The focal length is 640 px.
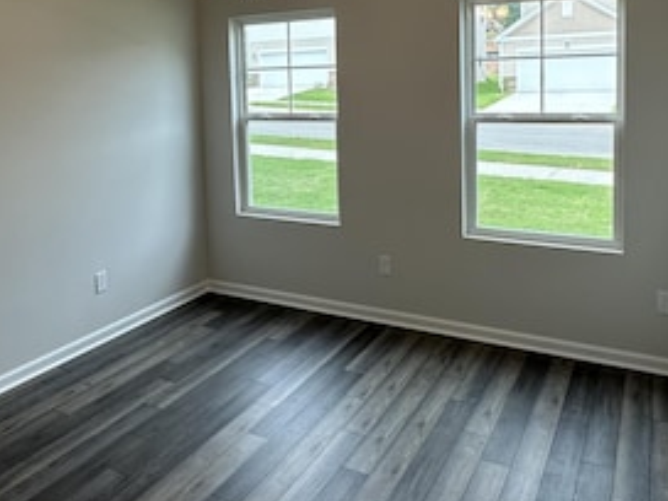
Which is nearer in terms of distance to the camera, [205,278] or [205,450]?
[205,450]

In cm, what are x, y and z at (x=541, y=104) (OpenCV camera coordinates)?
(121, -88, 375)

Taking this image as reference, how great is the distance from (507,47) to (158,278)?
2.80 meters

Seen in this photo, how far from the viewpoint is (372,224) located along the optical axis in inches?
170

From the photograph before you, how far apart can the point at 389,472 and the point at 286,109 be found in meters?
2.56

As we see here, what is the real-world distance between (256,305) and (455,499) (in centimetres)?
235

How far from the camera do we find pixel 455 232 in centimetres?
405

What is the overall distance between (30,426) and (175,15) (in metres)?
2.74

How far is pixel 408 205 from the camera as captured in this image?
4.15 meters

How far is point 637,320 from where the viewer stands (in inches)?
147

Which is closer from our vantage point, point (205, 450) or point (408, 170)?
point (205, 450)

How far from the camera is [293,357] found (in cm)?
398

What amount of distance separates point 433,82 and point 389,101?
32 centimetres

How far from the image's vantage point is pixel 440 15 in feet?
12.2

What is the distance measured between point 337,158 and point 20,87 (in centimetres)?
204

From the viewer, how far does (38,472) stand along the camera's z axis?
2.91m

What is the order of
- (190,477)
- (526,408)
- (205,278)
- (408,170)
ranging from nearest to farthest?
1. (190,477)
2. (526,408)
3. (408,170)
4. (205,278)

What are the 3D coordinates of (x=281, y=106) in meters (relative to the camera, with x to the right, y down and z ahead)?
(-0.40, -1.07, 4.54)

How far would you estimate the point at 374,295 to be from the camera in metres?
4.45

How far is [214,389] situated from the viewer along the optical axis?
361 centimetres

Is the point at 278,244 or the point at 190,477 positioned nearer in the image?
the point at 190,477

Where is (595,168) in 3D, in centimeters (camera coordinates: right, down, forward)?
(147, -50, 372)

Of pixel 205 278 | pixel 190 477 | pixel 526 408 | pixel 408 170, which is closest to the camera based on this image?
pixel 190 477
